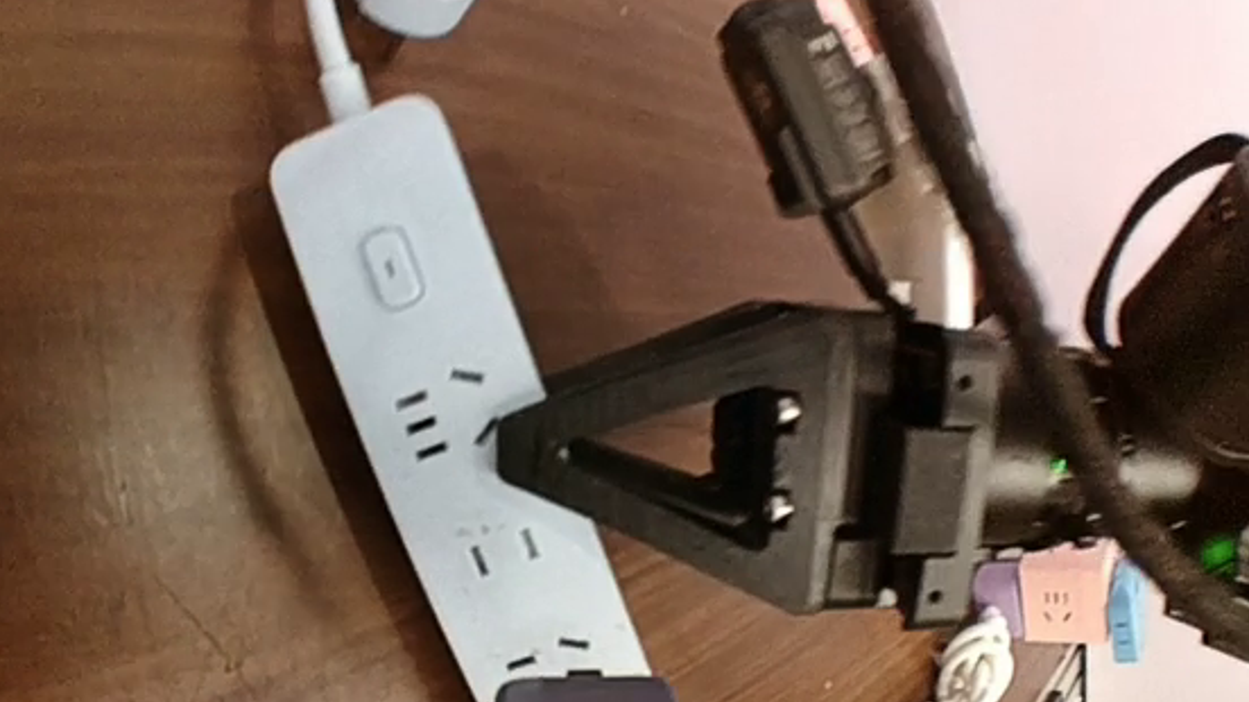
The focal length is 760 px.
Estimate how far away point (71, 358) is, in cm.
14.6
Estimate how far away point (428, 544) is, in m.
0.18
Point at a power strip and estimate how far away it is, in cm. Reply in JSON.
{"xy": [408, 295], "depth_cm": 17.4}
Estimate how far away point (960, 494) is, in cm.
14.2
